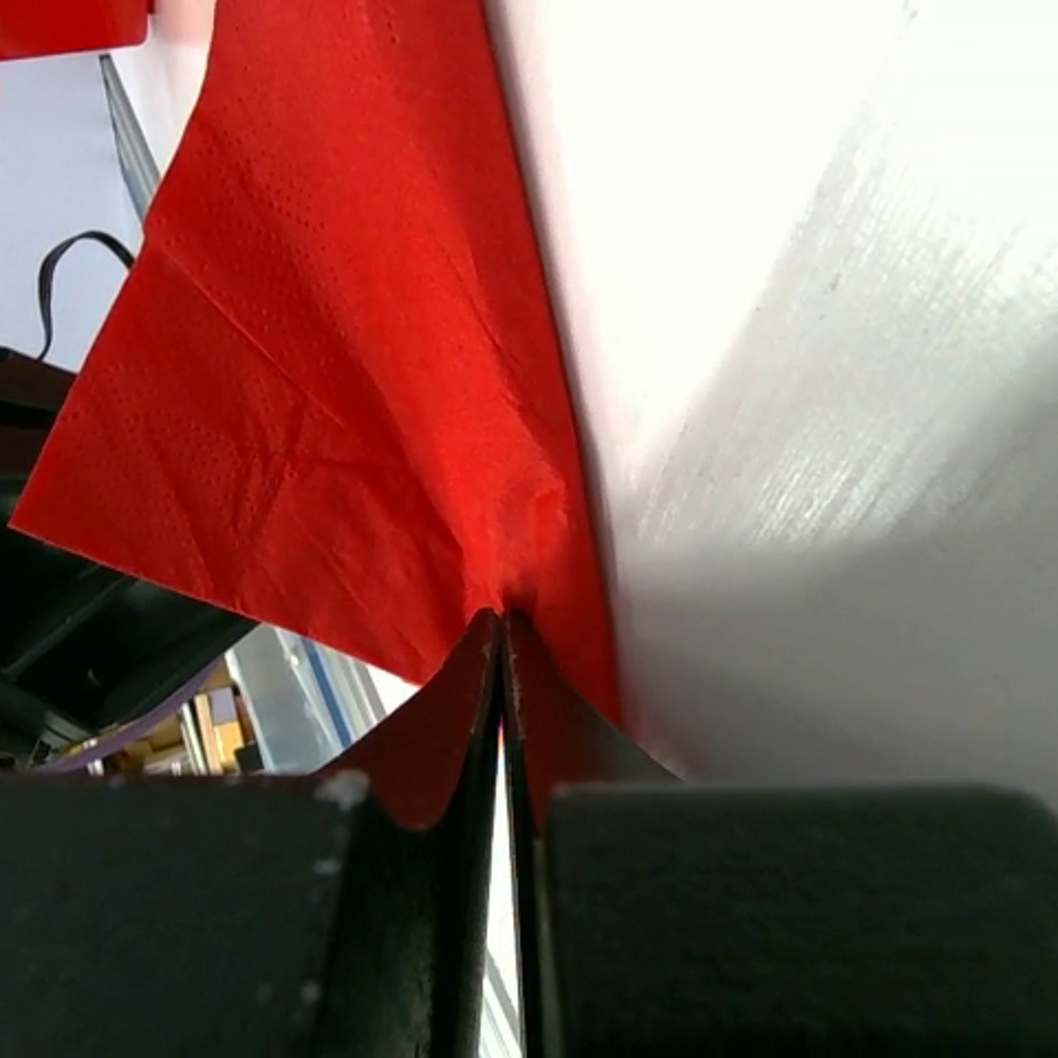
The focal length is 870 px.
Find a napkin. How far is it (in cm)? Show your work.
Position in the image: (314, 422)
Edge pixels: (310, 637), (508, 120)
Size in the image = √((508 - 310)² + (637 - 120)²) = 554 px
True size ≈ 9.2 cm
Distance = focal length × true size / size in the image = 870 × 9.2 / 554 = 14.4 cm
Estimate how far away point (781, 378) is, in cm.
8.7
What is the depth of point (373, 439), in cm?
15.0
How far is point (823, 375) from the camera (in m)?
0.082
